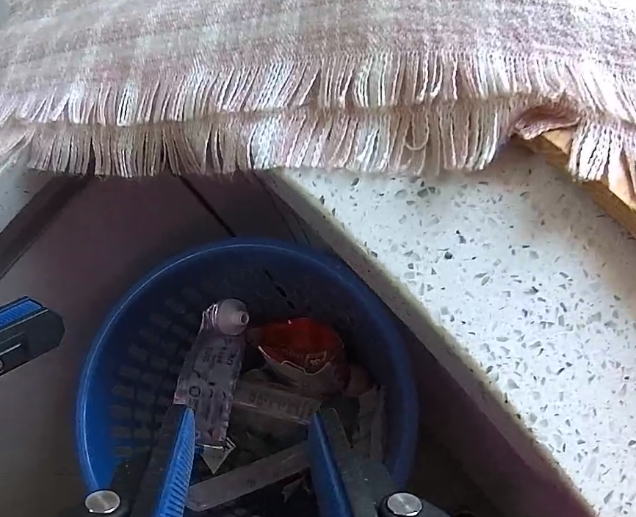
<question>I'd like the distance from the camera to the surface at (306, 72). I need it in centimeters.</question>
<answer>Its depth is about 16.2 centimeters.</answer>
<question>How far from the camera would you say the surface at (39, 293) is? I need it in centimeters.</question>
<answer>Approximately 30.2 centimeters.</answer>
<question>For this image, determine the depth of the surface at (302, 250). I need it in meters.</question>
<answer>Maybe 0.311 meters.</answer>
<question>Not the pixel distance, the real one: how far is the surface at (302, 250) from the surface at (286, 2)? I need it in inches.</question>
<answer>6.8 inches</answer>
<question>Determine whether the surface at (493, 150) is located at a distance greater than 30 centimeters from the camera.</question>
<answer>Nope.</answer>
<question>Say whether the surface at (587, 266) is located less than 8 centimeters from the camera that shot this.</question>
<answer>Nope.</answer>
